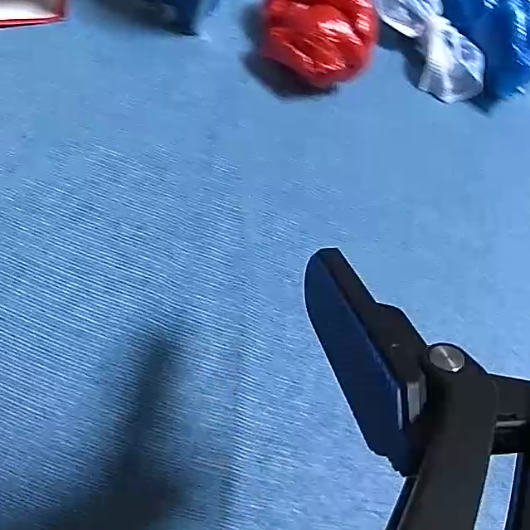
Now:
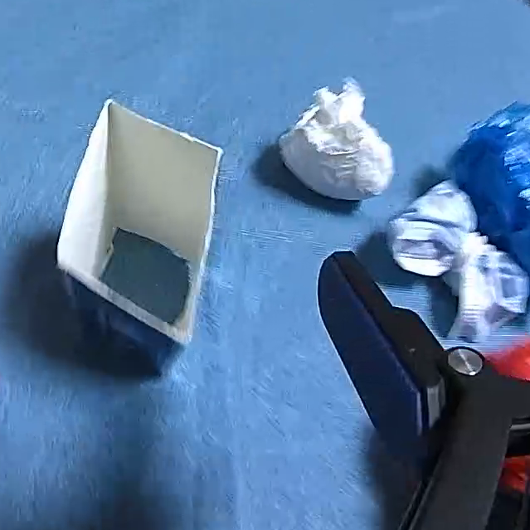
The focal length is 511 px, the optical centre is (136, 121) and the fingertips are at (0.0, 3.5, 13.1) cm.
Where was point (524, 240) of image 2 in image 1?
[481, 26]
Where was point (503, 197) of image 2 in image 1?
out of view
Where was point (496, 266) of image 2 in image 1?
[458, 43]
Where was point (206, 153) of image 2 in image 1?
out of view
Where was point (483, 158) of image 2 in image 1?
out of view
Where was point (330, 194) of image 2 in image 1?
out of view
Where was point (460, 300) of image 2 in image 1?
[428, 57]
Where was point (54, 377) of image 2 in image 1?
[114, 24]
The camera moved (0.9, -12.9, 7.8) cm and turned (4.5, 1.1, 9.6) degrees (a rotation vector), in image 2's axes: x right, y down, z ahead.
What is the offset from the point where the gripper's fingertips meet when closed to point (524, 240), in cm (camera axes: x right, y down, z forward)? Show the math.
Match in image 1: (481, 26)
Lens distortion: too large to triangulate
Depth ≈ 18.5 cm
Right of the camera ≈ 18.4 cm
Down from the camera ≈ 5.6 cm
Offset = (right, down, depth) - fingertips = (18.4, 5.6, 18.5) - (0.0, 3.5, 13.1) = (18.4, 2.1, 5.4) cm
Would the fingertips close on that exact spot? no
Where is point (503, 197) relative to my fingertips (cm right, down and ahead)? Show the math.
Match in image 1: out of view, so can't triangulate
Depth ≈ 19.7 cm
Right of the camera ≈ 17.7 cm
Down from the camera ≈ 3.7 cm
Offset = (right, down, depth) - fingertips = (17.7, 3.7, 19.7) - (0.0, 3.5, 13.1) = (17.7, 0.2, 6.6) cm
Would the fingertips close on that exact spot? no
